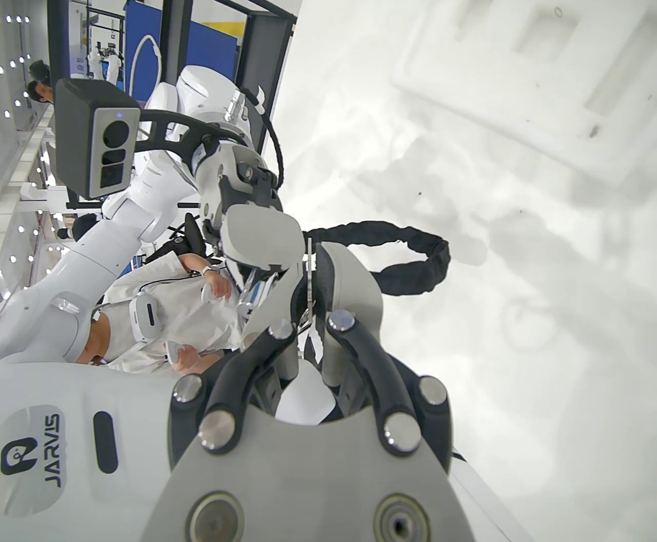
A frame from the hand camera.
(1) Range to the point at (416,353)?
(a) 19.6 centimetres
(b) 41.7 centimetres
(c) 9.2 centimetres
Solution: b
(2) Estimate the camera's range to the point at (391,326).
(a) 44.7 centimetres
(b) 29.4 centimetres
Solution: a
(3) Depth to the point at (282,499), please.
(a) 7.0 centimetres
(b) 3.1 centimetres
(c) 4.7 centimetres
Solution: c
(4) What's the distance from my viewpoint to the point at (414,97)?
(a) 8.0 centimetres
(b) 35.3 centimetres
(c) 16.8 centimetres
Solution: b
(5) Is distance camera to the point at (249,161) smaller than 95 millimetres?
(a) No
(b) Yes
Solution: a
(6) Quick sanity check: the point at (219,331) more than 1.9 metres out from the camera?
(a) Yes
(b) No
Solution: b
